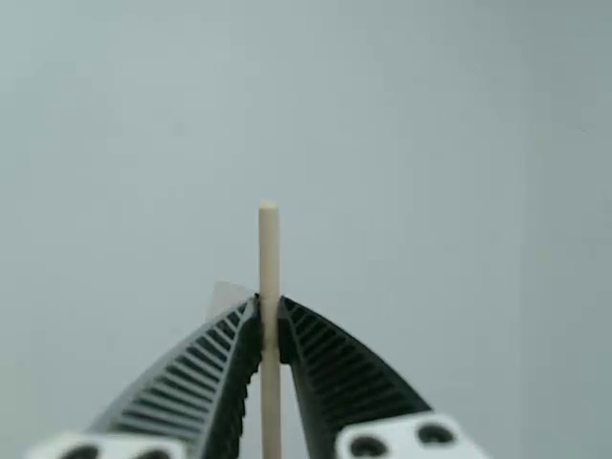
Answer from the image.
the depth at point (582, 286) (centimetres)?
54.0 cm
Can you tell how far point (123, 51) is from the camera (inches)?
15.6 in
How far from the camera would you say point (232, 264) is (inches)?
17.5 in
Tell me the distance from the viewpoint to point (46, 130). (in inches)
15.0 in
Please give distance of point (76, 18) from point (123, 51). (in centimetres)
4.4 cm
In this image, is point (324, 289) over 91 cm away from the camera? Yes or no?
no
